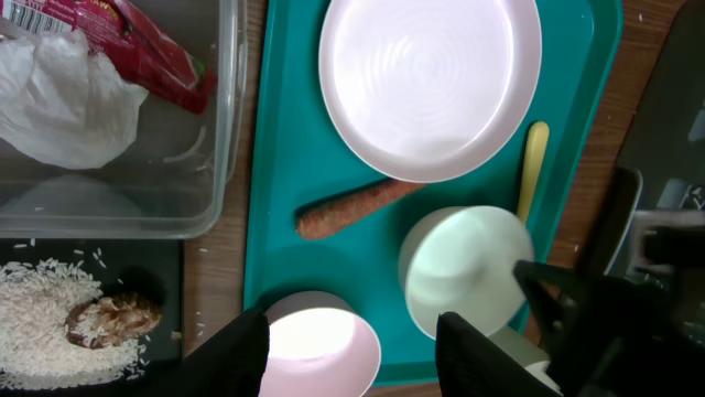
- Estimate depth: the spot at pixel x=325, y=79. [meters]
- That's 0.264 m.
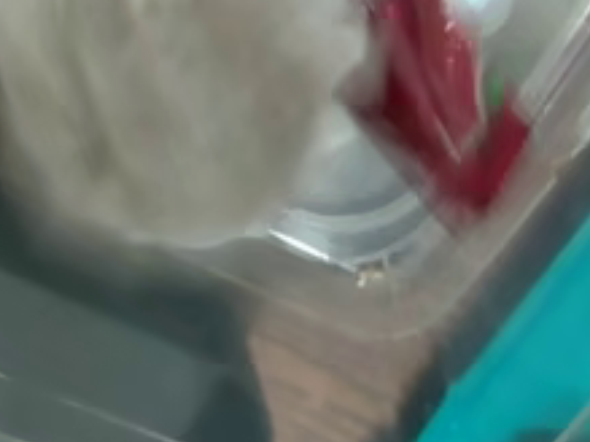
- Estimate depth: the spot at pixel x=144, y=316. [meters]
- That's 0.249 m.
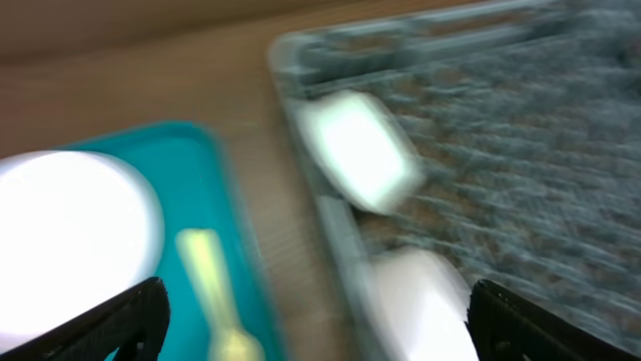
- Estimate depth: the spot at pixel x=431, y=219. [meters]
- That's 0.372 m.
